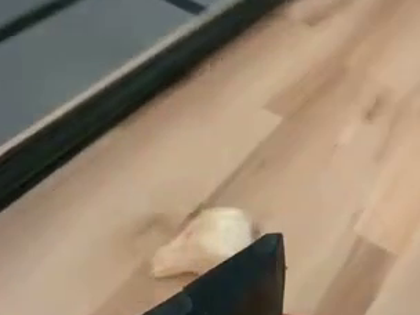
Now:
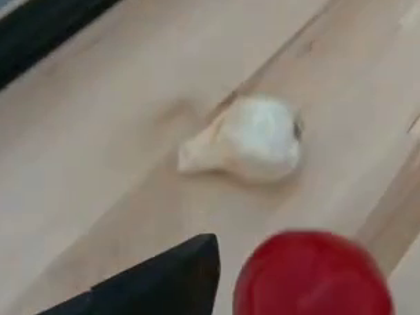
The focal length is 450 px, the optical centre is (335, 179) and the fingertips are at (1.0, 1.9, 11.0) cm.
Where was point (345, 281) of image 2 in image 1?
out of view
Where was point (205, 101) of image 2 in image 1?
[176, 214]
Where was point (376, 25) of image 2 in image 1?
[317, 144]
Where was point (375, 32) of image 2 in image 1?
[317, 150]
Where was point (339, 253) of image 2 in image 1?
out of view
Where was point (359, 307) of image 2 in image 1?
out of view
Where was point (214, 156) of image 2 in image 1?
[185, 260]
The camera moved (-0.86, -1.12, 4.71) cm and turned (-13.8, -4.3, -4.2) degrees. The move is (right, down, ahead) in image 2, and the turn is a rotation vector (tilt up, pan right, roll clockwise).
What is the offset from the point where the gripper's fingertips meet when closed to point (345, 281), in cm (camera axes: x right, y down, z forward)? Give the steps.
Match in image 1: out of view, so can't triangulate
Estimated depth: about 17.5 cm
Right of the camera = (x - centre x) * depth / focal length = (345 - 335) * 17.5 / 450 = 0.4 cm
Down from the camera = (y - centre y) * depth / focal length = (281 - 179) * 17.5 / 450 = 4.0 cm
From the fingertips = (right, down, depth) - fingertips = (0.4, 4.0, 17.5) - (1.0, 1.9, 11.0) = (-0.6, 2.1, 6.5) cm
Between the fingers? no
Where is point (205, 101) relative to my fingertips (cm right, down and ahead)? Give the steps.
Match in image 1: (176, 214)
Lens distortion: small
Corrected for the turn = (176, 214) rotated by (13.8, 4.3, 4.2) degrees = (213, 95)
Parallax in x = 213 - 205 = 8 px, too small to triangulate
Estimated depth: about 25.5 cm
Right of the camera = (x - centre x) * depth / focal length = (205 - 335) * 25.5 / 450 = -7.4 cm
Down from the camera = (y - centre y) * depth / focal length = (101 - 179) * 25.5 / 450 = -4.4 cm
From the fingertips = (right, down, depth) - fingertips = (-7.4, -4.4, 25.5) - (1.0, 1.9, 11.0) = (-8.4, -6.3, 14.5) cm
Between the fingers? no
